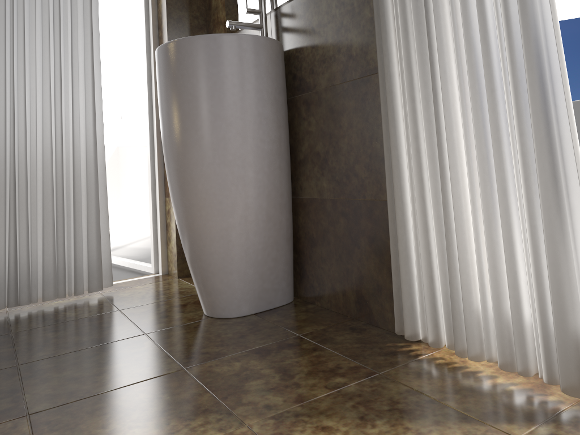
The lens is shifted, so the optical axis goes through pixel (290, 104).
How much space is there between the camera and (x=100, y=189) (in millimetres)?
2075

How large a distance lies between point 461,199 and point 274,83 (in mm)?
746

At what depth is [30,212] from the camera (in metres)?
1.92

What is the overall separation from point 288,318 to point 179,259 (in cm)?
86

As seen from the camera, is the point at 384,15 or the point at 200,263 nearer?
the point at 384,15

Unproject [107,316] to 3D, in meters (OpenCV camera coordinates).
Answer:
(-0.63, 0.73, 1.69)

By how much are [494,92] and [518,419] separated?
61 cm

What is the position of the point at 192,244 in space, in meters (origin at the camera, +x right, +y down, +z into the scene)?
(-0.31, 0.45, 1.57)

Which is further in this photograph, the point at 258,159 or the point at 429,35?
the point at 258,159

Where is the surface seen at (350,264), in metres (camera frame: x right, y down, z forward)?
(0.18, 0.49, 1.49)

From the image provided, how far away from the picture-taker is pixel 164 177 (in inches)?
93.4

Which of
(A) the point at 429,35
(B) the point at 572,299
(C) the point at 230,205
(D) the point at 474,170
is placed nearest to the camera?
(B) the point at 572,299

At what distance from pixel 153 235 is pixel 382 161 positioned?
144 cm

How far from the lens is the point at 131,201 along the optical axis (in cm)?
259

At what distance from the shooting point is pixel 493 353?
103 cm

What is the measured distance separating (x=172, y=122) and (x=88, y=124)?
2.16ft

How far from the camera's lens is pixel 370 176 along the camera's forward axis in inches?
55.6

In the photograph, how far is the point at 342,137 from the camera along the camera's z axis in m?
1.52

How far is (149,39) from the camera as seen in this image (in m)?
2.50

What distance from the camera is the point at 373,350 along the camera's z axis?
122 cm

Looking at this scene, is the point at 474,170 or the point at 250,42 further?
the point at 250,42

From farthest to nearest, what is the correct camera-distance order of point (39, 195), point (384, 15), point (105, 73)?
1. point (105, 73)
2. point (39, 195)
3. point (384, 15)

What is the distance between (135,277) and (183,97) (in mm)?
1184
